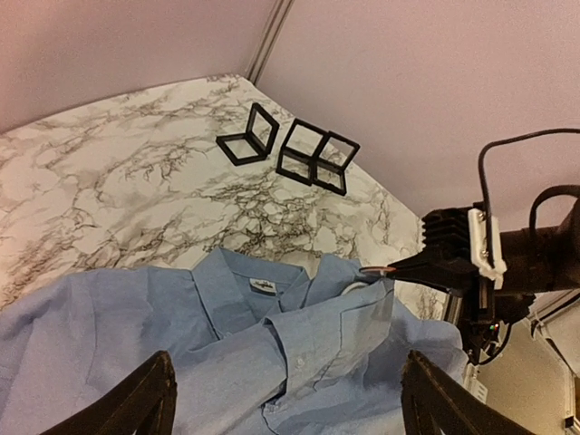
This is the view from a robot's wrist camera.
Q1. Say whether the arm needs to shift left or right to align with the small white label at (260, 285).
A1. left

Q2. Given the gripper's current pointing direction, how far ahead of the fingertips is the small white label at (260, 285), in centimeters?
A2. 23.5

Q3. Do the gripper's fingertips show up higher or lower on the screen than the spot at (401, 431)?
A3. higher

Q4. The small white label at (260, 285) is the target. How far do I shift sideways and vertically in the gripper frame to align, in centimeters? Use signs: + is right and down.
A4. [-3.4, 14.7]

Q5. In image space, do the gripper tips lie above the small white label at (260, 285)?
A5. no

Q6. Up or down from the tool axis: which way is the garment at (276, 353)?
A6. down

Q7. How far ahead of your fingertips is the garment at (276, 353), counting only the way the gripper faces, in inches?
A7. 4.1

